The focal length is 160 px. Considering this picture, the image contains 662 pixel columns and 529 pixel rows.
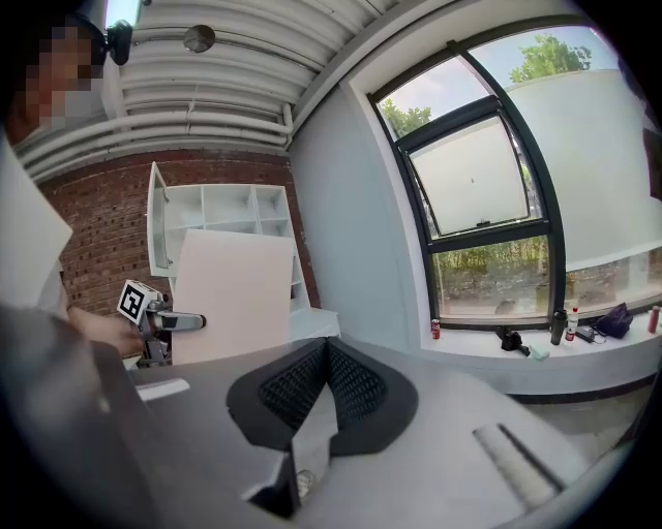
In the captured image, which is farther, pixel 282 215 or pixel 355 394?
pixel 282 215

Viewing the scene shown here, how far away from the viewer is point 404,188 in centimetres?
103.7

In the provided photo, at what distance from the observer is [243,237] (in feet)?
0.983

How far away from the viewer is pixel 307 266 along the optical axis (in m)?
1.763

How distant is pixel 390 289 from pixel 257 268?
0.991 meters

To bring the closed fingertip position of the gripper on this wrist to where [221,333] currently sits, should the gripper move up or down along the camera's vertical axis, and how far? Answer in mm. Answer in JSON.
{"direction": "down", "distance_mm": 86}

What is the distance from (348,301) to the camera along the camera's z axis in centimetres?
144.0

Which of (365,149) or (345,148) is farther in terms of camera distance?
(345,148)

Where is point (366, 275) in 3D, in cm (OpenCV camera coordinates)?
(29.0, 11.1, 122.1)

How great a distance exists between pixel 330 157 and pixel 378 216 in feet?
2.419

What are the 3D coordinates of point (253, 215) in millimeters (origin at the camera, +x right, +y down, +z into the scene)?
(-636, -384, 1203)

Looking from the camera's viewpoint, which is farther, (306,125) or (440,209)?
(306,125)

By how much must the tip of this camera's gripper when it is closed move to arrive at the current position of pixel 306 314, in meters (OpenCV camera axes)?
(-0.186, 0.384, 1.129)

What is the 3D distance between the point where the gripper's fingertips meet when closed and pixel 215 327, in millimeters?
267

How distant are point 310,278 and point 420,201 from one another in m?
1.326

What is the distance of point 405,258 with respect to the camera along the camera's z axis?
94.2cm

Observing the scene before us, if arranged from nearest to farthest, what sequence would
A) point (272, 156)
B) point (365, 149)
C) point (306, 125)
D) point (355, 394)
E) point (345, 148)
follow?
1. point (355, 394)
2. point (365, 149)
3. point (345, 148)
4. point (306, 125)
5. point (272, 156)

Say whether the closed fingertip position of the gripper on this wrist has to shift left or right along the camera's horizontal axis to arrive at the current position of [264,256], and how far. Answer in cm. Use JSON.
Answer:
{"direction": "left", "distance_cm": 12.8}

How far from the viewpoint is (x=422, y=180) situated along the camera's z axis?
3.494ft

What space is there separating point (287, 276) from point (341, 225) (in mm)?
1082

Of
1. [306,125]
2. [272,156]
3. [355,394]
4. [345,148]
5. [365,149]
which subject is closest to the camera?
[355,394]

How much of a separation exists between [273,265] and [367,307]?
1.118 meters

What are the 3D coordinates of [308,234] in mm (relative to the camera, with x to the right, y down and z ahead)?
(-240, -307, 1725)

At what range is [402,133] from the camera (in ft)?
3.340

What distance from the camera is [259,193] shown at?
1.299 metres

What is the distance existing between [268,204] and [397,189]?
121.2 cm

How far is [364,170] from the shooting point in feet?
3.425
